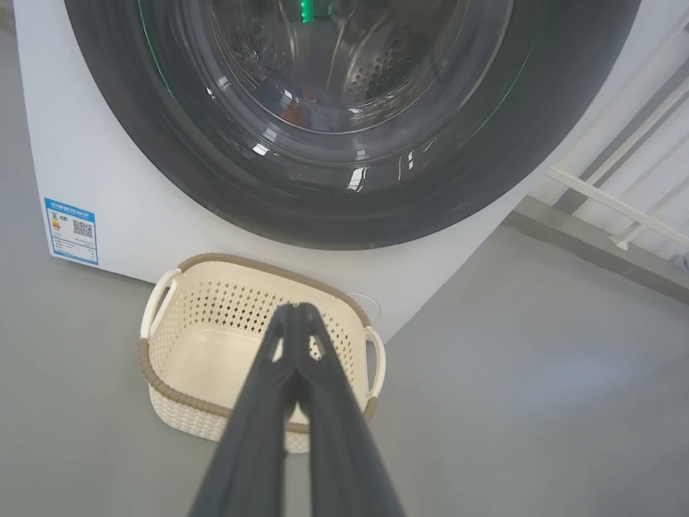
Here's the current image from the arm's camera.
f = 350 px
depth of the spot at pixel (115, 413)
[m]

0.392m

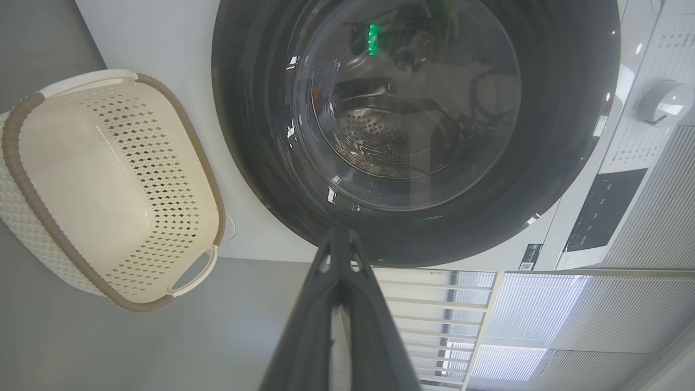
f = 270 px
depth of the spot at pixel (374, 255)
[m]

0.417m

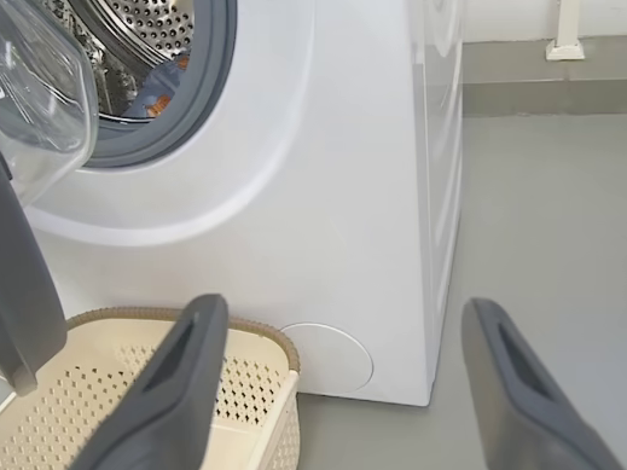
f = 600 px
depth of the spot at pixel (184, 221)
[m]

0.539m

